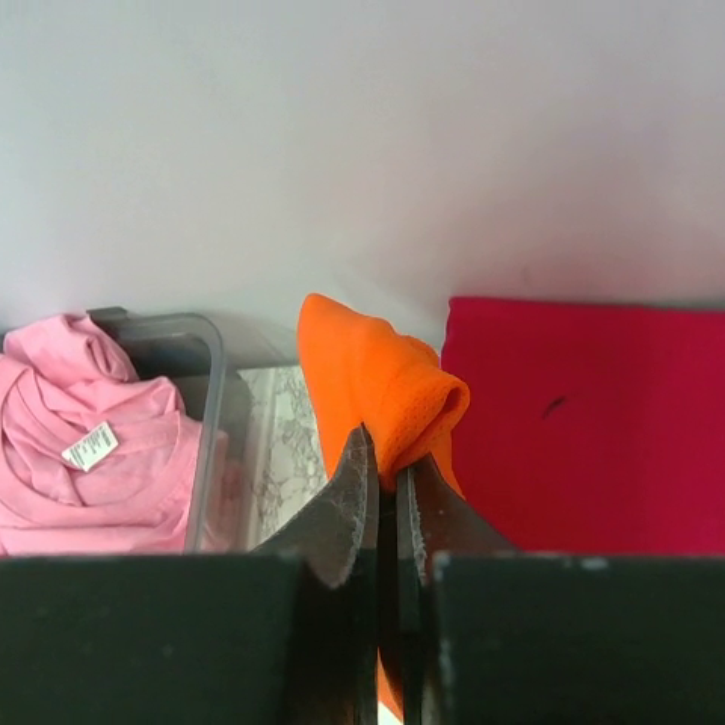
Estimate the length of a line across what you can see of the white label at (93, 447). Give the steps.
Actual size: about 3.7 cm
Edge pixels: (73, 463), (114, 433)
Apparent size = sqrt((114 - 73)^2 + (463 - 433)^2) = 51 px
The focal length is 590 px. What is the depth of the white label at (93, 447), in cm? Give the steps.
Depth = focal length * actual size / apparent size = 590 * 3.7 / 51 = 42.8 cm
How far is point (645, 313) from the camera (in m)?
0.371
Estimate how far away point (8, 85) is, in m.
0.245
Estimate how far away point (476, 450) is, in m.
0.360
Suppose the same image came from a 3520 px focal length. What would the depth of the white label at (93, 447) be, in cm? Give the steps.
Depth = focal length * actual size / apparent size = 3520 * 3.7 / 51 = 255.4 cm
